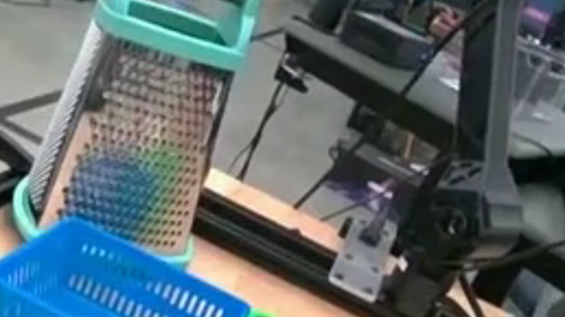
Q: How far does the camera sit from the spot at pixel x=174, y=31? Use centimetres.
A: Close to 51.6 centimetres.
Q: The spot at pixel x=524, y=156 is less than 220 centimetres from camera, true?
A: yes
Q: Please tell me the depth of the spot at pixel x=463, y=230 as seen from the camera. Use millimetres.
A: That's 634 millimetres.
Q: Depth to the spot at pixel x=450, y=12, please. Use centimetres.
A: It's 114.2 centimetres away.
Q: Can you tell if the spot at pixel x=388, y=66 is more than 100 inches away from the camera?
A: no
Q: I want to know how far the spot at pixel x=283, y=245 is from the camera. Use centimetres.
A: 72.0 centimetres from the camera.
